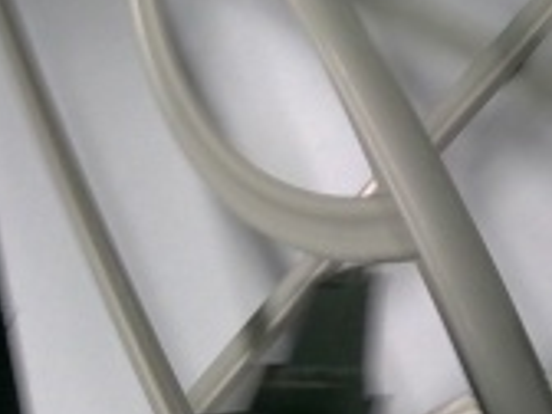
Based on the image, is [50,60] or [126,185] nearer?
[126,185]

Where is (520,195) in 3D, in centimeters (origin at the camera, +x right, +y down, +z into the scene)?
(7.0, -0.4, 19.7)

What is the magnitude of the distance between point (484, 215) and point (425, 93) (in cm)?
4.8

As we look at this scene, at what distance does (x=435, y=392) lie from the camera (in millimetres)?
188

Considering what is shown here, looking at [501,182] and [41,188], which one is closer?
[501,182]

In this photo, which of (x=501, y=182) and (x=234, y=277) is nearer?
(x=501, y=182)

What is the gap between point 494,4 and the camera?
224mm

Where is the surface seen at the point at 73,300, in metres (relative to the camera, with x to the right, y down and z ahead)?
(-0.069, 0.034, 0.266)

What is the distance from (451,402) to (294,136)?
0.343ft

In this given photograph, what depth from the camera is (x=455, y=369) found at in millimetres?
187

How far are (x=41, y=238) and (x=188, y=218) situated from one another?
0.216 feet

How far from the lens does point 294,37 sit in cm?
26.0

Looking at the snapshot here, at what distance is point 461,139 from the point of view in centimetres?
21.3

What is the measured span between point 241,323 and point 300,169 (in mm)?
53

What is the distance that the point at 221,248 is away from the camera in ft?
0.793

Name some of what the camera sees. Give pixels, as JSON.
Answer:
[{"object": "grey hanger bar", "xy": [402, 156]}]

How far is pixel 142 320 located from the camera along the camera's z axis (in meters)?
0.247

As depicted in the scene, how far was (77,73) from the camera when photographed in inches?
12.18
